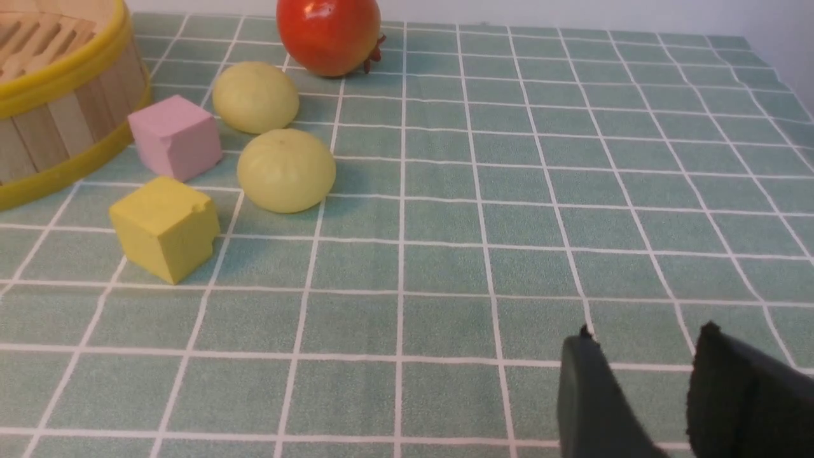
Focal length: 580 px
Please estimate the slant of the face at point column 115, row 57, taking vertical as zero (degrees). 1
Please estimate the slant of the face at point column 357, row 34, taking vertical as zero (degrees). 4
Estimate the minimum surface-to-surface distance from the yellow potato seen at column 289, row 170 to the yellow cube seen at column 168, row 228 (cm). 2.9
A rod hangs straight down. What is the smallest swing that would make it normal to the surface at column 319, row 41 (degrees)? 79
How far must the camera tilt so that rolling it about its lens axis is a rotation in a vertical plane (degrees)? 42
